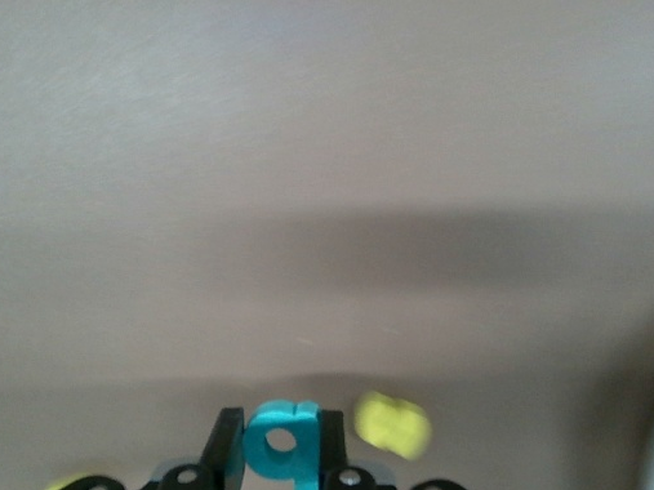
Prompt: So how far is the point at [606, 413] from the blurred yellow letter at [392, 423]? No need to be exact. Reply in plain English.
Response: Looks like 9 centimetres.

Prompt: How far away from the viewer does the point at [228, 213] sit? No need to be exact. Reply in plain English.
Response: 19 centimetres or so.

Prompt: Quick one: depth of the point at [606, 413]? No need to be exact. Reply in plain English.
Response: About 20 centimetres.

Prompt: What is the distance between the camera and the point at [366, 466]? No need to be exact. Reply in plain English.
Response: I'd estimate 21 centimetres.

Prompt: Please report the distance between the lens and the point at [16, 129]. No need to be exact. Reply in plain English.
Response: That's 18 centimetres.

